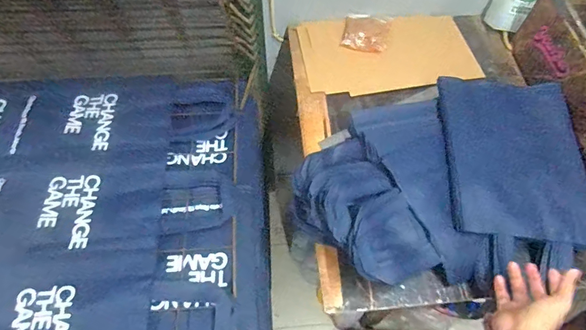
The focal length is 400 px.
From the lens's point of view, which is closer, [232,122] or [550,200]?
[550,200]

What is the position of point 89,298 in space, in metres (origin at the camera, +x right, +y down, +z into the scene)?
(-0.334, 0.219, 0.658)

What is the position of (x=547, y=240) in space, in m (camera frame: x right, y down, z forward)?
(0.422, 0.126, 0.645)

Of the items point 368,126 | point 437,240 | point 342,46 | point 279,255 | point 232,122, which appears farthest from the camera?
point 279,255

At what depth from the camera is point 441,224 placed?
2.140 feet

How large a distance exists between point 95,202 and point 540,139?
83.7 cm

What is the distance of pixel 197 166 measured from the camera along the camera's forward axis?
81.1 cm

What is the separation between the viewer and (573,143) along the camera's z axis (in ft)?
2.371

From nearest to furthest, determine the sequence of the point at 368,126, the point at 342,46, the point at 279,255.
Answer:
the point at 368,126 < the point at 342,46 < the point at 279,255

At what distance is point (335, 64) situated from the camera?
0.922 metres

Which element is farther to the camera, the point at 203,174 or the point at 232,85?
the point at 232,85

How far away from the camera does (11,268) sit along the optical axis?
26.65 inches

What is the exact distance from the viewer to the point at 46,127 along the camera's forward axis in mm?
836

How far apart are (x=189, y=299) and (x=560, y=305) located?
0.536 meters

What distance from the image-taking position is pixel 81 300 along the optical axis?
65.6cm

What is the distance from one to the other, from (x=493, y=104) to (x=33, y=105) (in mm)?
967

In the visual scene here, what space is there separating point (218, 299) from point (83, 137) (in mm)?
445

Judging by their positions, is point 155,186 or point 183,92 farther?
point 183,92

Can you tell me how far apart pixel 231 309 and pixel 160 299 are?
0.120m

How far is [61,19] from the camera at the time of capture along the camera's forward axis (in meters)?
0.763

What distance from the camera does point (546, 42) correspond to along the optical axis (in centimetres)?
84.3

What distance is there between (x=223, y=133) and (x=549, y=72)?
0.707m

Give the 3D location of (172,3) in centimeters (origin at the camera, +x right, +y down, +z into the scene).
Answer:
(-22.9, -30.6, 75.9)
